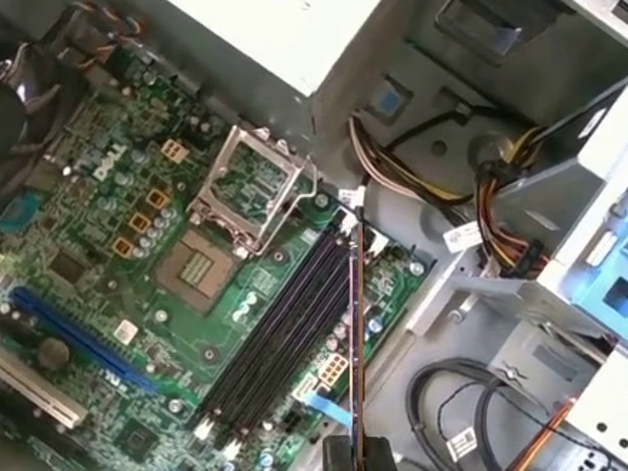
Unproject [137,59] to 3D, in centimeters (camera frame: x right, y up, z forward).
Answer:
(-11.0, 10.9, 36.0)

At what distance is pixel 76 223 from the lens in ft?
1.165

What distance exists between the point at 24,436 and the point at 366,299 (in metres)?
0.232

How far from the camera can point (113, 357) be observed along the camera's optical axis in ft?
1.108

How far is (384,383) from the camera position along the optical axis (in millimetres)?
358

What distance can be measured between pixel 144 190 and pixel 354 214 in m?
0.131

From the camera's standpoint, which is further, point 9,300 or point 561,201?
point 9,300

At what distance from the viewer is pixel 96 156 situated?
35.7 centimetres

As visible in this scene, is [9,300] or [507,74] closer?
[507,74]

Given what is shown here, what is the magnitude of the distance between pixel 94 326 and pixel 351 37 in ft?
0.796

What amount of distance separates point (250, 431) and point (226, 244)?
0.117m

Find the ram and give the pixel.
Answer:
(356,347)

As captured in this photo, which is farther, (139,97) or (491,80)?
(139,97)

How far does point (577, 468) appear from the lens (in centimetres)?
34.5

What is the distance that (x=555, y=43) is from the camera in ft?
0.781

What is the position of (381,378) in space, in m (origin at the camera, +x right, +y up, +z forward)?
(0.044, -0.092, 0.357)

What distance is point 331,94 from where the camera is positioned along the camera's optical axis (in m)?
0.246

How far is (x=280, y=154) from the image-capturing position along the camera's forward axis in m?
0.327
